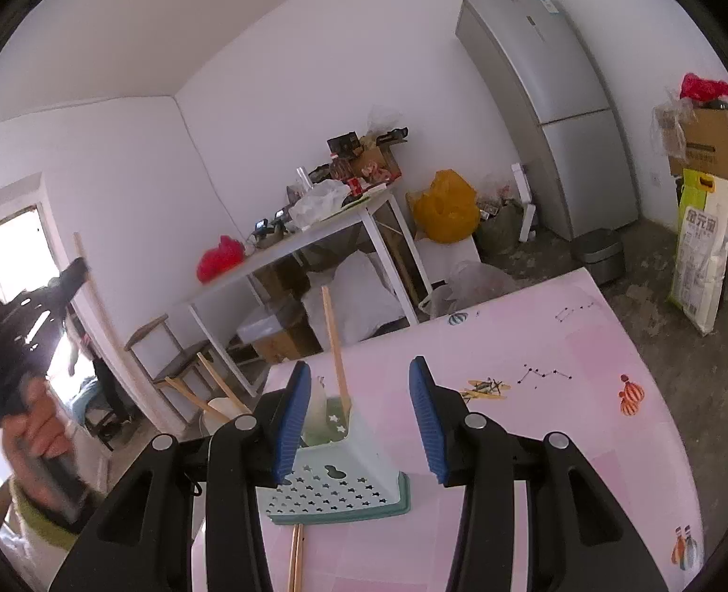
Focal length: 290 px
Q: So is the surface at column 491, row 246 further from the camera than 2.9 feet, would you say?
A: yes
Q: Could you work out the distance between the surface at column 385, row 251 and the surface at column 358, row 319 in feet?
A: about 2.4 feet
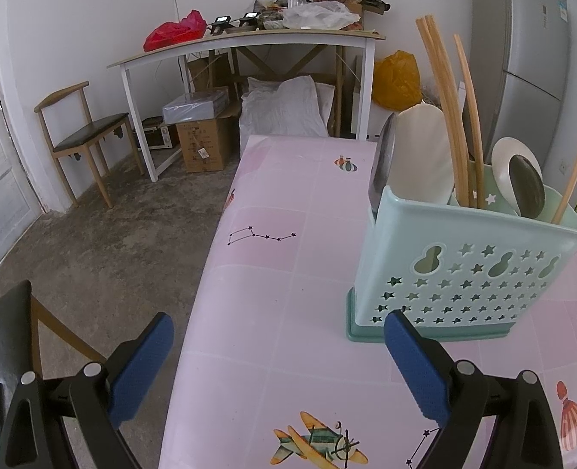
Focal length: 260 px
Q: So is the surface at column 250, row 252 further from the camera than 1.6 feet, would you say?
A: no
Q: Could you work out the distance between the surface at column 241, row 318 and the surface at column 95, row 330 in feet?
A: about 2.6 feet
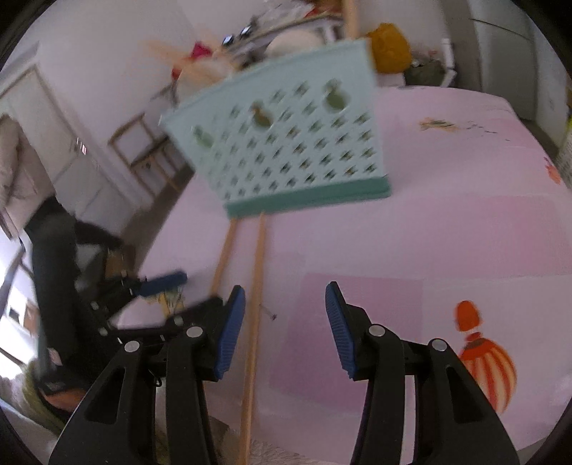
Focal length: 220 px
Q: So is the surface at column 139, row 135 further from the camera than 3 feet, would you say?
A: yes
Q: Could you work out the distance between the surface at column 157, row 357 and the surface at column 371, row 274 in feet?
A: about 0.5 feet
